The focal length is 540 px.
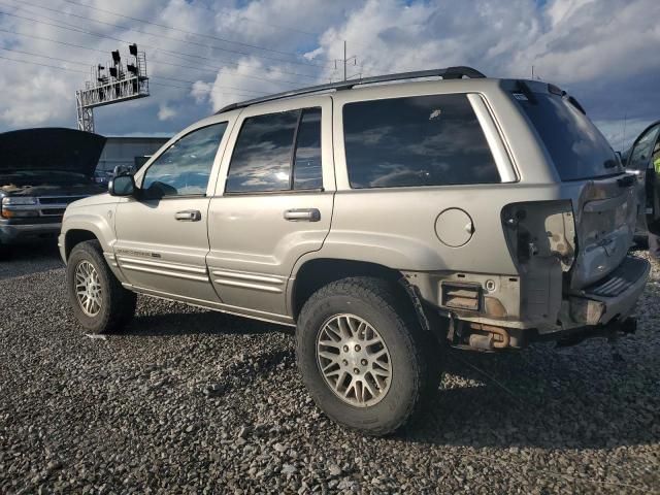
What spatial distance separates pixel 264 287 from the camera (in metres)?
3.41

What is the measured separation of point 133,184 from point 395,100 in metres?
2.30

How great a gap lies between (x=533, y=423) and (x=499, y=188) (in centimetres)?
140

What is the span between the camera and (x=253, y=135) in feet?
11.9

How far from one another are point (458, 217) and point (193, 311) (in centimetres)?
349

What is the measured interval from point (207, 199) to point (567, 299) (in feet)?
7.77

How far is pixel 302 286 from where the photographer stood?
10.8 feet

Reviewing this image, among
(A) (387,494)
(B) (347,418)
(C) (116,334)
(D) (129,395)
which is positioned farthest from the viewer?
(C) (116,334)

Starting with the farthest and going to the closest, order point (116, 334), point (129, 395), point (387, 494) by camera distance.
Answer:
point (116, 334) > point (129, 395) > point (387, 494)

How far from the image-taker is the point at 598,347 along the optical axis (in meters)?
4.16

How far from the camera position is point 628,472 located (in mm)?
2518

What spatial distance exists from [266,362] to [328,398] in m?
0.98

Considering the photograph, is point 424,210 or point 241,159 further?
point 241,159

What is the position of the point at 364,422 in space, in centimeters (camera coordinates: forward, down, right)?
(287, 94, 19)

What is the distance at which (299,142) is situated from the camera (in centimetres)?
333

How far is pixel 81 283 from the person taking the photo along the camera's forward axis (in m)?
4.92

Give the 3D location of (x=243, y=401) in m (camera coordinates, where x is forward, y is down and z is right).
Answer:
(3.35, 0.97, -0.54)

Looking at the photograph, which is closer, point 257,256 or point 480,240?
point 480,240

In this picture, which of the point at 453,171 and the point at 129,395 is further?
the point at 129,395

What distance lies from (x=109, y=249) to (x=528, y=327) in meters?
3.46

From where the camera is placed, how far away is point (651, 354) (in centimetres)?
397

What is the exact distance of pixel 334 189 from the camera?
3.06 metres

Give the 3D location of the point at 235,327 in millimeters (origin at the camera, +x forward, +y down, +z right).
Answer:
(4781, 714, -843)
